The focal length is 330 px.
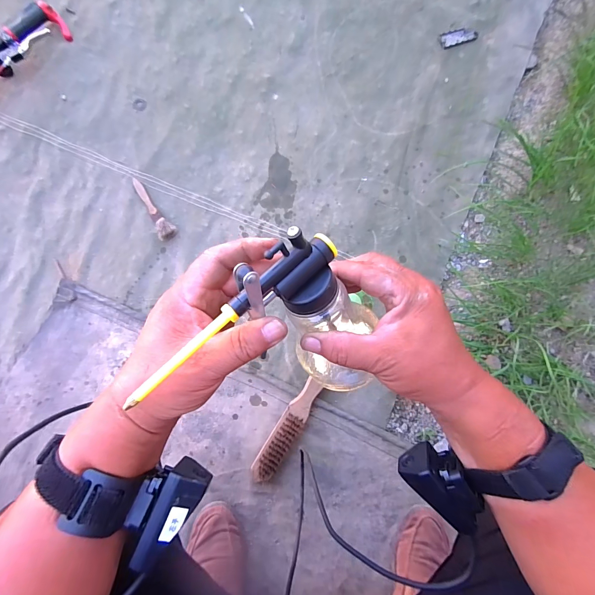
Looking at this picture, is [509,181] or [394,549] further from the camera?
[509,181]

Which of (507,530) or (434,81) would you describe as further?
(434,81)

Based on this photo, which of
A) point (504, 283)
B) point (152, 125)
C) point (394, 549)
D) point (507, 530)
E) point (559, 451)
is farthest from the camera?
point (152, 125)

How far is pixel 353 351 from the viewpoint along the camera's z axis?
228 mm

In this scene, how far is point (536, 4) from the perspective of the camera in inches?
29.04

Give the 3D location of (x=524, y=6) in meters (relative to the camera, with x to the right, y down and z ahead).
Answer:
(0.508, -0.652, 0.730)

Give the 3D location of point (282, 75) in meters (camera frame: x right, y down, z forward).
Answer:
(-0.032, -0.489, 0.719)

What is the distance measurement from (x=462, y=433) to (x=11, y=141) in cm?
96.3

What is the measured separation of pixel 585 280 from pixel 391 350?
62.6cm

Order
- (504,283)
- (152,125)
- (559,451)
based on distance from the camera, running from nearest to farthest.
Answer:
(559,451), (504,283), (152,125)

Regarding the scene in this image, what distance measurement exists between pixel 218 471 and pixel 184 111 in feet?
2.430

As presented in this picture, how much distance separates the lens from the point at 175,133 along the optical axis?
0.701 m

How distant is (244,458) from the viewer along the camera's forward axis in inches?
23.95

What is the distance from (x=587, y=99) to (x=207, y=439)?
3.320 feet

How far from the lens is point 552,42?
72.4cm

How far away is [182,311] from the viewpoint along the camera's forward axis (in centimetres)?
21.9

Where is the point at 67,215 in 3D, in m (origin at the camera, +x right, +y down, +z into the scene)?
(-0.482, -0.173, 0.684)

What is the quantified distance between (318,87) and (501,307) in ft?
1.971

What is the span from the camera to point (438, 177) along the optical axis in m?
0.684

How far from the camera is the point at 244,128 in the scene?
2.310 ft

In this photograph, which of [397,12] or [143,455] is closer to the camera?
[143,455]

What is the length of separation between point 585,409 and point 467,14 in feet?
2.851

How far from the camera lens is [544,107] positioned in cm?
69.8
